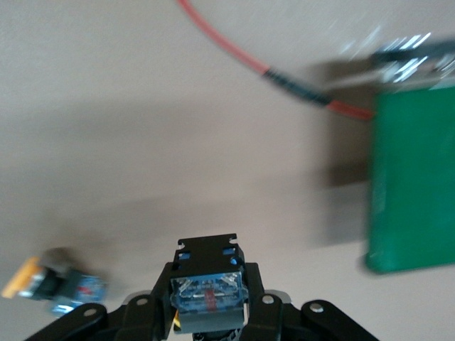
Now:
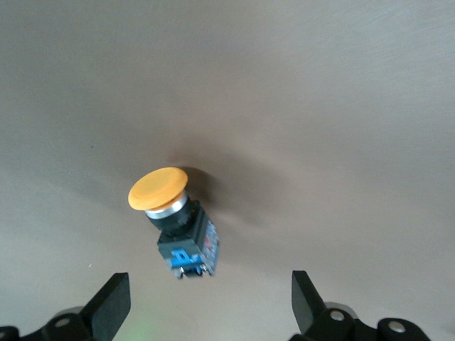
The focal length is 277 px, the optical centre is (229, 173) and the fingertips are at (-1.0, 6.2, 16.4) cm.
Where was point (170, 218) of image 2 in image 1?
[39, 290]
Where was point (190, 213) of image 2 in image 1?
[56, 279]
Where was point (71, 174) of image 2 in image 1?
out of view
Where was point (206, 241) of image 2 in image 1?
[82, 290]
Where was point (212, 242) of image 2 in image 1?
[92, 288]
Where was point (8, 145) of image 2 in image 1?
out of view
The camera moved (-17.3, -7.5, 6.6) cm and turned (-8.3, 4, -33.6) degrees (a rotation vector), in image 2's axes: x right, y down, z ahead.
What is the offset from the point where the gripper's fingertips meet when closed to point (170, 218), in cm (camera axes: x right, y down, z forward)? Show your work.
In image 1: (39, 290)
Lens distortion: small
Without the rotation = (39, 290) rotated by (8.3, -4, 33.6) degrees = (-9, 120)
Shift in x = -9 − 170 = -179 px
Pixels from centre = -9 − 229 = -238 px
Depth = (focal length × move right − pixels from centre × move ahead) ÷ shift = (277 × (-17.3) − (-238) × 6.6) ÷ (-179) = (-4792.1 − (-1570.8)) ÷ (-179) = -3221.3 ÷ (-179) = 18.0 cm
Right of the camera = (x − centre x) × depth ÷ focal length = (170 − 229) × 18.0 ÷ 277 = -3.8 cm
Down from the camera = (y − centre y) × depth ÷ focal length = (218 − 173) × 18.0 ÷ 277 = 2.9 cm
Offset = (right, down, depth) − fingertips = (-3.8, 2.9, 18.0) − (-1.0, 6.2, 16.4) = (-2.8, -3.3, 1.6) cm
Between the fingers? no
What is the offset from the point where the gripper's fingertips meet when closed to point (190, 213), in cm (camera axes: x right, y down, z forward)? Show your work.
In image 1: (56, 279)
Lens distortion: small
Without the rotation = (56, 279) rotated by (8.3, -4, 33.6) degrees = (12, 121)
Shift in x = 12 − 190 = -178 px
Pixels from centre = 12 − 229 = -217 px
Depth = (focal length × move right − pixels from centre × move ahead) ÷ shift = (277 × (-17.3) − (-217) × 6.6) ÷ (-178) = (-4792.1 − (-1432.2)) ÷ (-178) = -3359.9 ÷ (-178) = 18.9 cm
Right of the camera = (x − centre x) × depth ÷ focal length = (190 − 229) × 18.9 ÷ 277 = -2.7 cm
Down from the camera = (y − centre y) × depth ÷ focal length = (213 − 173) × 18.9 ÷ 277 = 2.7 cm
Offset = (right, down, depth) − fingertips = (-2.7, 2.7, 18.9) − (-1.0, 6.2, 16.4) = (-1.7, -3.5, 2.5) cm
Between the fingers? no
